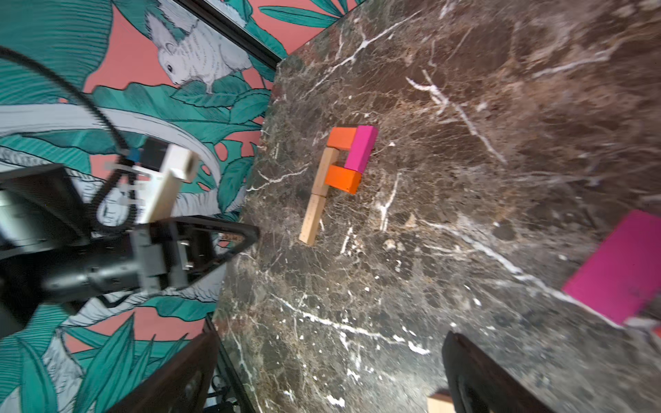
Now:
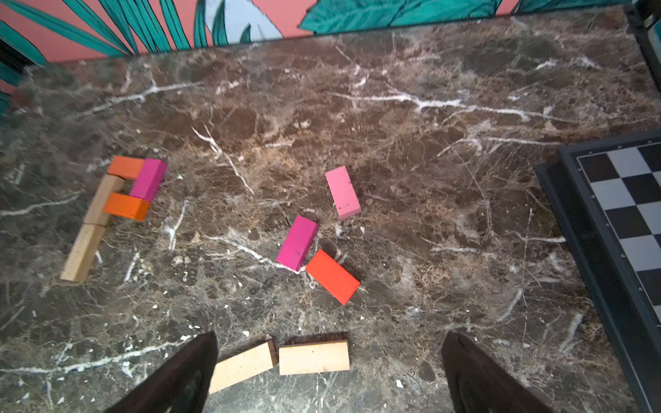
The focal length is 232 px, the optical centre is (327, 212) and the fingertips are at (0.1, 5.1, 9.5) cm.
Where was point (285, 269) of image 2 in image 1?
[580, 308]
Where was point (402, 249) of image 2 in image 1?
out of view
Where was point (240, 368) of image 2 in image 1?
out of view
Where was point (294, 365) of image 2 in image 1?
out of view
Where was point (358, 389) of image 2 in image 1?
out of view
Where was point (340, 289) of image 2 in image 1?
out of view
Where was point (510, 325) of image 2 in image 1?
out of view
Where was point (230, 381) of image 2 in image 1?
out of view
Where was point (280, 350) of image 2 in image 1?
out of view
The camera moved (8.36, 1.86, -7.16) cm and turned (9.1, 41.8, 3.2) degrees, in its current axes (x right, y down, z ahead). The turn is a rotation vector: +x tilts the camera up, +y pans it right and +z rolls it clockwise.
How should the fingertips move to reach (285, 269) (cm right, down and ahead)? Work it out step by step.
Match in image 1: (580, 308)
Lens distortion: small
Without the rotation = (580, 308) rotated by (-9.1, -41.8, -3.2) degrees = (359, 307)
Shift in x = 359 - 285 = 74 px
Pixels from centre = 359 - 327 = 32 px
Depth = (focal length · move right - pixels from centre · move ahead) / shift = (232 · 8.36 - 32 · (-7.16)) / 74 = (1939.52 - (-229.12)) / 74 = 2168.64 / 74 = 29.3 cm
Right of the camera ≈ -5.3 cm
Down from the camera ≈ 6.7 cm
Offset = (right, down, depth) - fingertips = (-5.3, 6.7, 29.3) - (0.1, 5.1, 9.5) = (-5.4, 1.6, 19.8) cm
If I closed now, would that point be between the fingertips? no
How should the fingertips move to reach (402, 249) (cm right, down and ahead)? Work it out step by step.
Match in image 1: out of view, so can't triangulate
Depth ≈ 27.9 cm
Right of the camera ≈ 9.1 cm
Down from the camera ≈ 4.2 cm
Offset = (right, down, depth) - fingertips = (9.1, 4.2, 27.9) - (0.1, 5.1, 9.5) = (9.0, -0.9, 18.4) cm
If I closed now, would that point be between the fingertips? no
